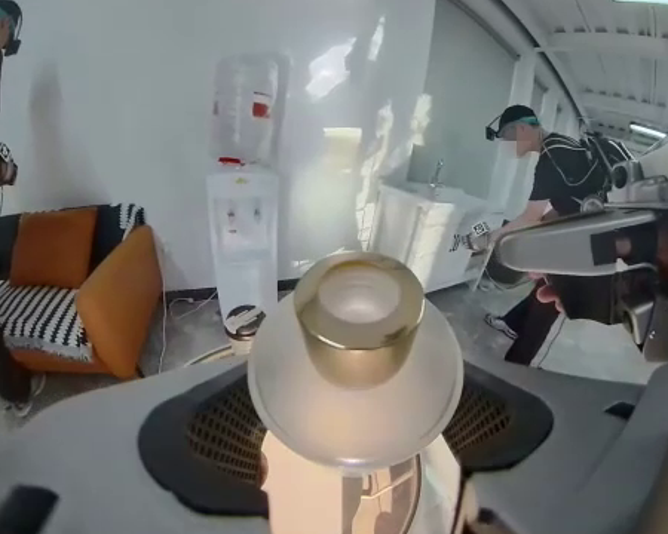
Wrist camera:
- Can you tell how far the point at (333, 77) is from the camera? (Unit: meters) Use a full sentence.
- The depth of the point at (333, 77) is 0.980 m.
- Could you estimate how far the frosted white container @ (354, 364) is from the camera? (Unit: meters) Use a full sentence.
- Relative to the camera, the frosted white container @ (354, 364) sits at a depth of 0.050 m.
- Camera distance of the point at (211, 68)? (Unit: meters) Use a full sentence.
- The camera's distance to the point at (211, 68) comes out to 0.753 m.
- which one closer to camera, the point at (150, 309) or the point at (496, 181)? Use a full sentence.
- Measured from the camera, the closer of the point at (150, 309) and the point at (496, 181) is the point at (150, 309).
